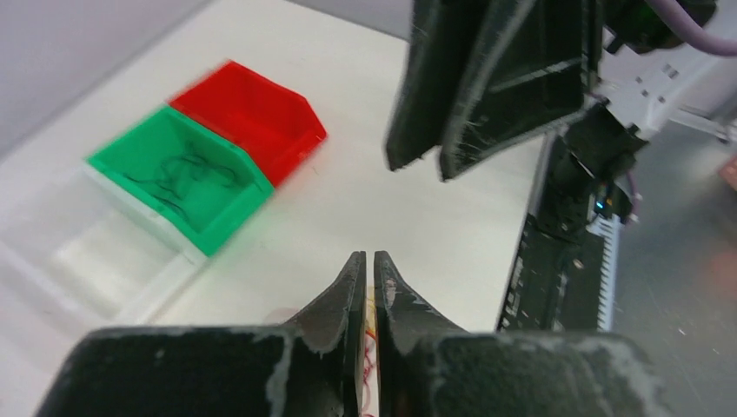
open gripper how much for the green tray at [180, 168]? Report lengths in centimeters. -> 12.0 cm
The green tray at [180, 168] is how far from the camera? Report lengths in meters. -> 0.529 m
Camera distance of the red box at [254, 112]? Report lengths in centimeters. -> 59.1 cm
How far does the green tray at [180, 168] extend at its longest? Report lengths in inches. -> 7.2 in
